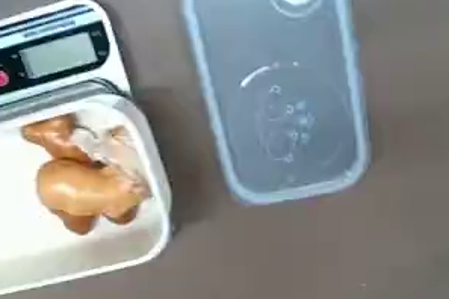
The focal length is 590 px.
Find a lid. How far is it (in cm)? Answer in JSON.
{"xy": [265, 2], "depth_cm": 41.7}
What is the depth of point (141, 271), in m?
0.53
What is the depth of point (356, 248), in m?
0.49
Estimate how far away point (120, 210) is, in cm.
41.1
